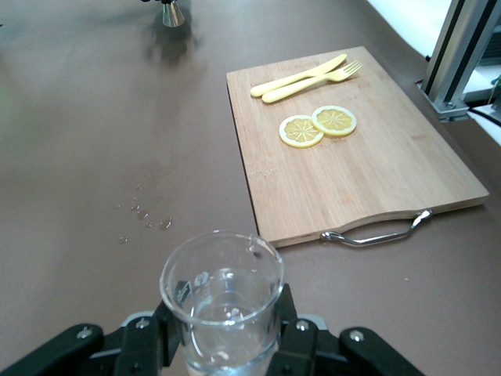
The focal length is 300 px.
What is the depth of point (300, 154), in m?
0.366
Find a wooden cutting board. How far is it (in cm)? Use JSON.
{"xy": [394, 170], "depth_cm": 33.5}
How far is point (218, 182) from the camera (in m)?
0.378
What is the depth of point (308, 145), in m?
0.371
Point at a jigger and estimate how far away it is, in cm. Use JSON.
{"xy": [173, 16], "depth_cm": 69.3}
